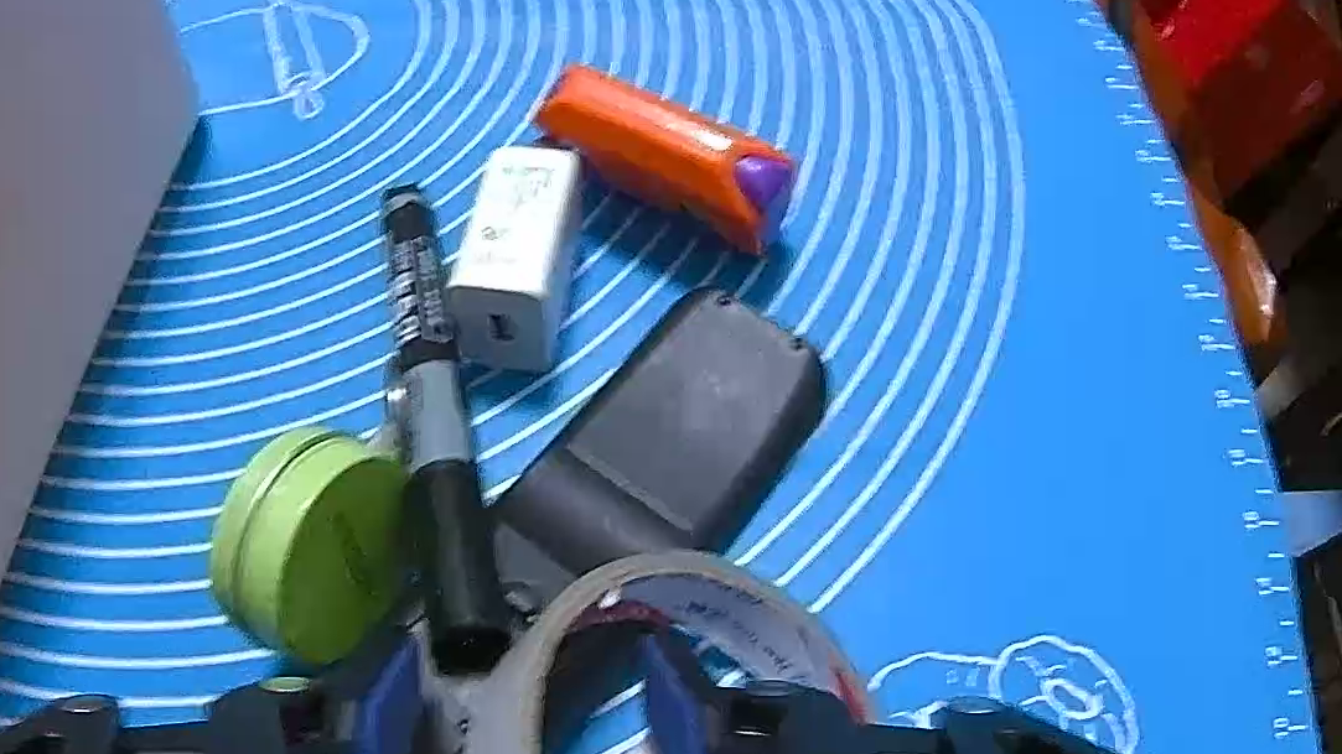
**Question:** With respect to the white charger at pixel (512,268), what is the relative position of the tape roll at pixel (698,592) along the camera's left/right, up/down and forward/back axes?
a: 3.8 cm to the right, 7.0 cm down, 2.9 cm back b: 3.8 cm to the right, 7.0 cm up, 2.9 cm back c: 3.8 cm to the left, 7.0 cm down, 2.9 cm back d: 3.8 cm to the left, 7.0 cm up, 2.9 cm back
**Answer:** a

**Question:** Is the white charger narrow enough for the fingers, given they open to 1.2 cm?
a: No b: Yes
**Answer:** a

